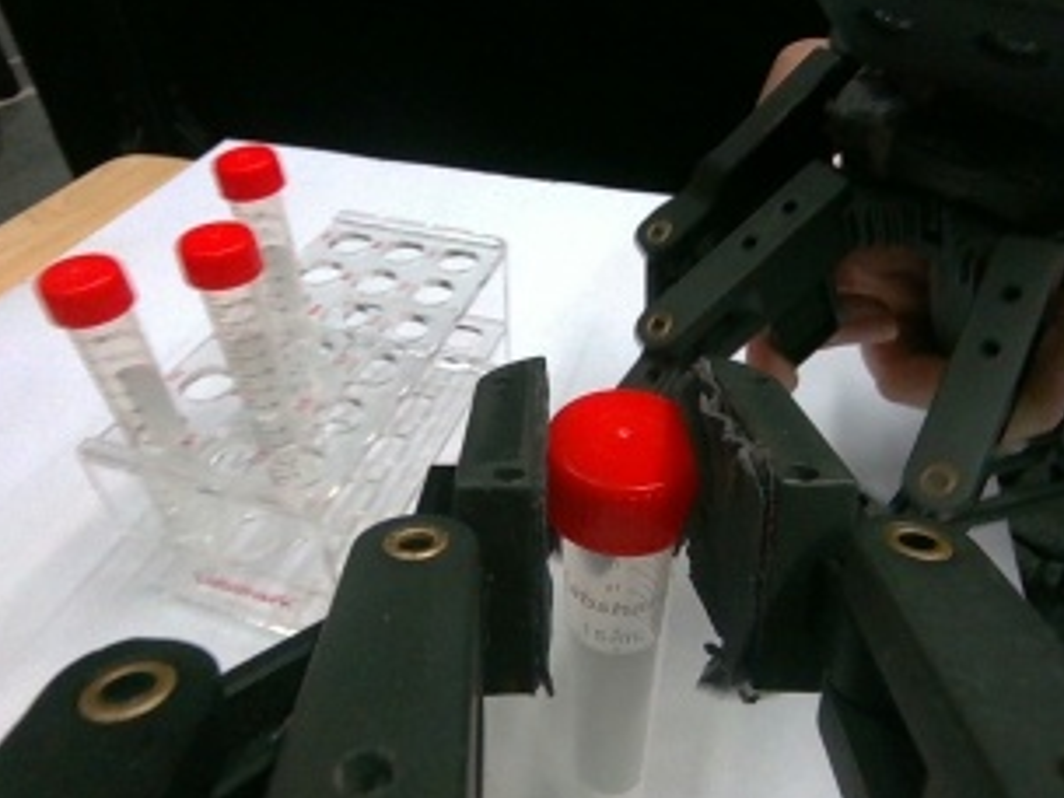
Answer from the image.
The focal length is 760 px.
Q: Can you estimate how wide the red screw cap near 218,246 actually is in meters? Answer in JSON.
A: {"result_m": 0.019}
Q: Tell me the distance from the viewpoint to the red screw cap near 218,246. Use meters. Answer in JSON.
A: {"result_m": 0.200}
